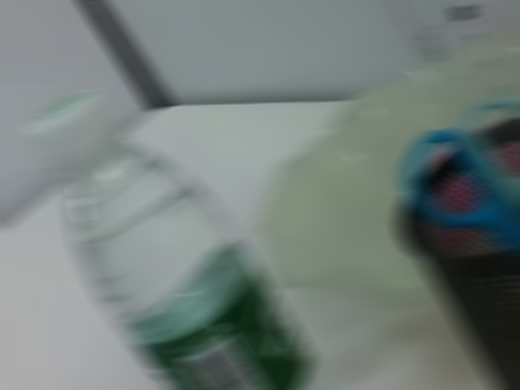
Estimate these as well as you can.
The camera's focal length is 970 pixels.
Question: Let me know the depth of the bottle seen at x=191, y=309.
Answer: Looks like 38.1 cm.

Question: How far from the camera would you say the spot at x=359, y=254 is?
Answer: Approximately 50.3 cm.

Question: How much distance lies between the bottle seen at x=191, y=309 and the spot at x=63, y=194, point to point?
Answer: Close to 53.6 cm.

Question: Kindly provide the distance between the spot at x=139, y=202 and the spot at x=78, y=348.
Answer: About 26.6 cm.

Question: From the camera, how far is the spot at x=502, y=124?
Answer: Looks like 33.5 cm.

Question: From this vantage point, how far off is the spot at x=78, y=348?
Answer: Looks like 61.3 cm.

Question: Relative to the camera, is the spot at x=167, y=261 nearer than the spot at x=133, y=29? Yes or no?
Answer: yes

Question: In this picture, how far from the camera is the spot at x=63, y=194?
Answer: 89.2 cm or so.

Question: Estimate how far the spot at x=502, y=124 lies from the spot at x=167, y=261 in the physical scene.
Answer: Close to 13.6 cm.

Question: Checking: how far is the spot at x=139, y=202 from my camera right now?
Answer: About 37.3 cm.

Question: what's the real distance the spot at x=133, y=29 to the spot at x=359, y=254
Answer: About 49.8 cm, straight-line.

